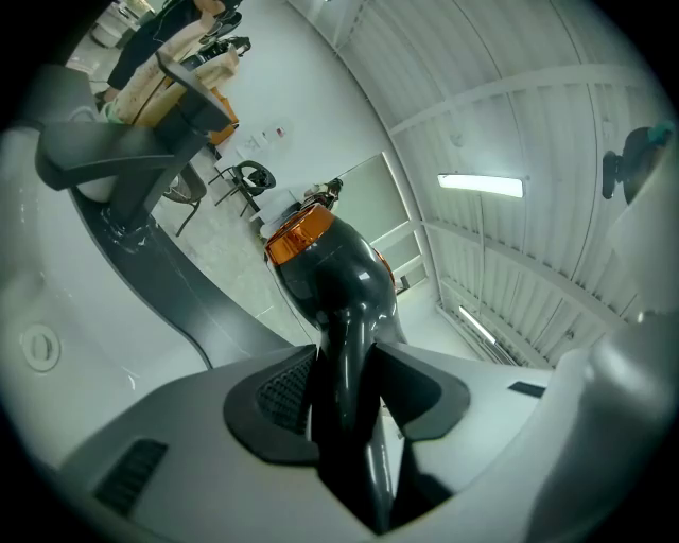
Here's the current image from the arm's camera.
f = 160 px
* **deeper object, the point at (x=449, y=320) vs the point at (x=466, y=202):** the point at (x=449, y=320)
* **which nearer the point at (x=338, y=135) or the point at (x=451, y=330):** the point at (x=338, y=135)
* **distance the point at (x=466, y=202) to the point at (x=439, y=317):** 3.9m
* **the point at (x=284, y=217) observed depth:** 2.0m
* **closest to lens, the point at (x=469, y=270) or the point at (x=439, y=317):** the point at (x=469, y=270)
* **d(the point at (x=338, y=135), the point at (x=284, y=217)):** 1.7m
